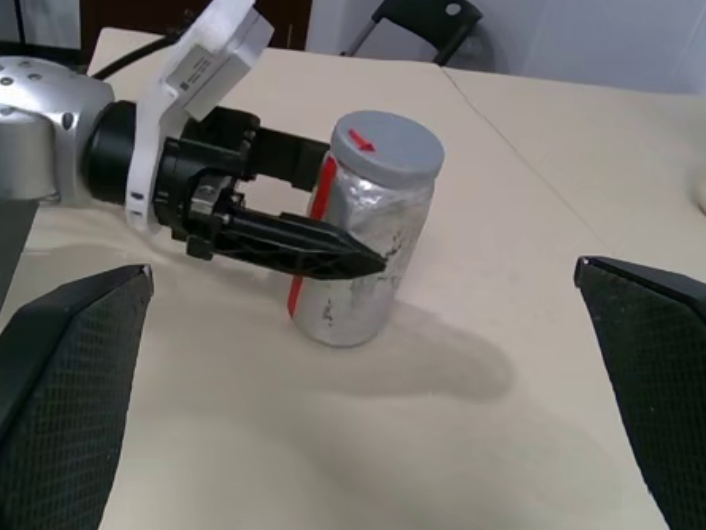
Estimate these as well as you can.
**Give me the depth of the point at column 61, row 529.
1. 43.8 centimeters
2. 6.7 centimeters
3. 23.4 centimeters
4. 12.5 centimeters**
2. 6.7 centimeters

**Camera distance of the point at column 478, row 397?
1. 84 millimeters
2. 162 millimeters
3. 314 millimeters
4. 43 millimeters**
3. 314 millimeters

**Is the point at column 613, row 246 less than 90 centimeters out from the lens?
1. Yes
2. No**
1. Yes

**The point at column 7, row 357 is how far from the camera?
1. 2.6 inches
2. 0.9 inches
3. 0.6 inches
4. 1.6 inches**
1. 2.6 inches

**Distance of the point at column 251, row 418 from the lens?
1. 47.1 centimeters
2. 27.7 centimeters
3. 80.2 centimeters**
2. 27.7 centimeters

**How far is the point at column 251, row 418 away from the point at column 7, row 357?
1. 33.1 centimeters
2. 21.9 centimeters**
2. 21.9 centimeters

